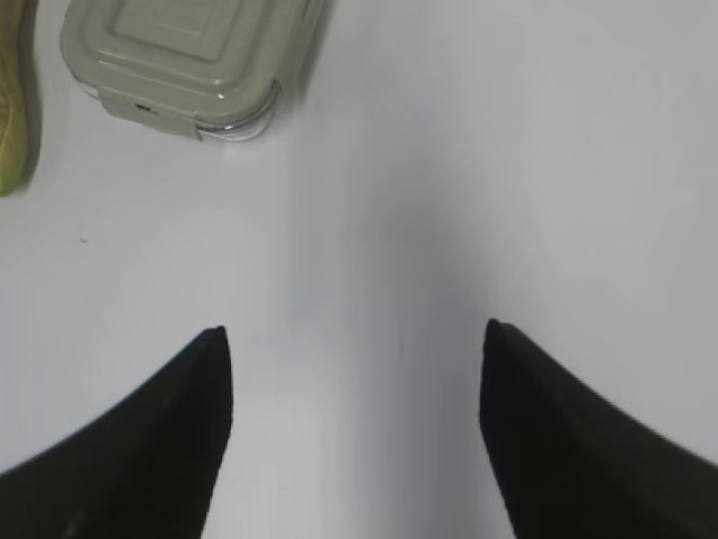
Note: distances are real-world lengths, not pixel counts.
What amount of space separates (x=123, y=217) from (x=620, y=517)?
292 millimetres

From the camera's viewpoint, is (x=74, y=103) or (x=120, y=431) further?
(x=74, y=103)

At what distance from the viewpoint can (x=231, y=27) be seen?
0.265m

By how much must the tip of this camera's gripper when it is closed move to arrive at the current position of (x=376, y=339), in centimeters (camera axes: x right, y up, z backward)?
(0.9, -2.3, -17.4)

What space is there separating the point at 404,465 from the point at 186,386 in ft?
0.713

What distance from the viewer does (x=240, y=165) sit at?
1.023 feet

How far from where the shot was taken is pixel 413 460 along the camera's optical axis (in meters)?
0.284

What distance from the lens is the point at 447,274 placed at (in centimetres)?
30.5

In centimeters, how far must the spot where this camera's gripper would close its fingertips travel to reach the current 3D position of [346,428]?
17.8

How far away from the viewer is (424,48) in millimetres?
332

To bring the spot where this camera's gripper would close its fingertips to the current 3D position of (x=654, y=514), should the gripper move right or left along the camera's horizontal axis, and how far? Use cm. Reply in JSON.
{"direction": "right", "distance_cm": 3.2}

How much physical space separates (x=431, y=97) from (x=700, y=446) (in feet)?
0.786

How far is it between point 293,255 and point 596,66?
215 millimetres

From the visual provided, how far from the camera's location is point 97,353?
0.287 m

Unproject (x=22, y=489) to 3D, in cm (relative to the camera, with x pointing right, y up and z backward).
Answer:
(-4.0, -2.8, -6.5)

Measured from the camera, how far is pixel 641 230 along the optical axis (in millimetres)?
315

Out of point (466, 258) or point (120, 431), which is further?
point (466, 258)

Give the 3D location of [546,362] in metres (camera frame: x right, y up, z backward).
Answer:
(0.033, -0.020, -0.100)

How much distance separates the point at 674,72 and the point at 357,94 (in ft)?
0.635

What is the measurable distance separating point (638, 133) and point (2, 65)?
35.3 cm

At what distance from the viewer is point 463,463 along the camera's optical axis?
28.5 centimetres

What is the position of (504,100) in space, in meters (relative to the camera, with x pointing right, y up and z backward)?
(0.085, 0.088, -0.328)

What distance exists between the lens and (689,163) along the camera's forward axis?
0.325m

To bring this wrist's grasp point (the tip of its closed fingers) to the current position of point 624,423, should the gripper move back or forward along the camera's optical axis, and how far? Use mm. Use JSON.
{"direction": "back", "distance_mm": 40}
